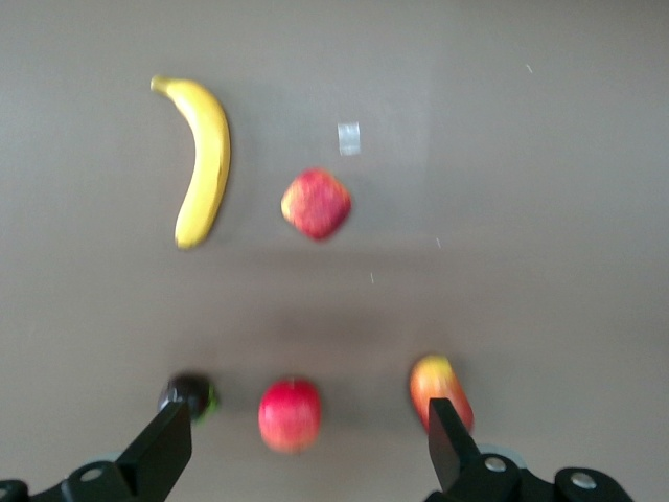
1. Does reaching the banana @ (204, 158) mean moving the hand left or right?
Left
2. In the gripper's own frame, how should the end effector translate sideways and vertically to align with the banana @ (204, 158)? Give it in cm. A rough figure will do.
14 centimeters to the left, 14 centimeters up
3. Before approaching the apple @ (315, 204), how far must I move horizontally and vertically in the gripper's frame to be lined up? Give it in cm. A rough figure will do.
1 centimeter to the left, 9 centimeters up
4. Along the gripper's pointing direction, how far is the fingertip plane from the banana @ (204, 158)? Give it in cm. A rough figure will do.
~29 centimeters
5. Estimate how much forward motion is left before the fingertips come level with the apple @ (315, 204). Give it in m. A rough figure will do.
~0.27 meters
